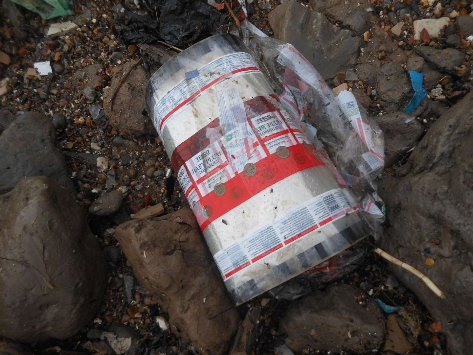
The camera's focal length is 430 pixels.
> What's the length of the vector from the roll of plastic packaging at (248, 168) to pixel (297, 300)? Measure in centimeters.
24.0
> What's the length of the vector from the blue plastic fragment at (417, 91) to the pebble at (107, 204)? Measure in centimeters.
55.4
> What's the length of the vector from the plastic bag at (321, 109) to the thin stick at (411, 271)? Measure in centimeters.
29.0
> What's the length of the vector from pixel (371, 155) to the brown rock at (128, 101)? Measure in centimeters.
41.4
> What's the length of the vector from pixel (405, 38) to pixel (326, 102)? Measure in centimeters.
19.4
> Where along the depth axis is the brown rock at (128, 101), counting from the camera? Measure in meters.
0.735
